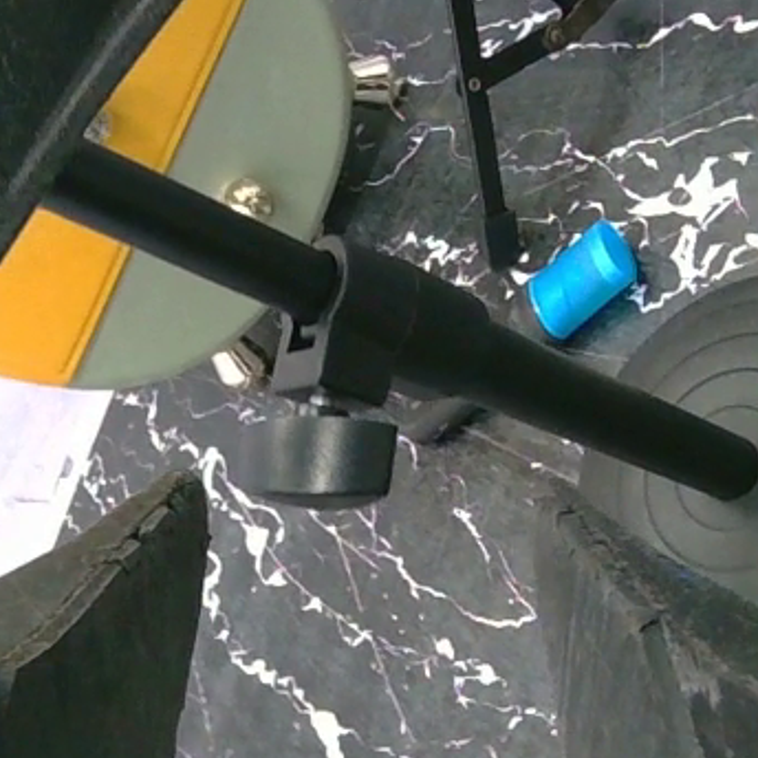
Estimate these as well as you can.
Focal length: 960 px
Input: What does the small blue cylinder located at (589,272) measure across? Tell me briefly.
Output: Best guess: 2.4cm.
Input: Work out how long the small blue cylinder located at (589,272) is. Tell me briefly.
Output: Roughly 3.5cm at its longest.
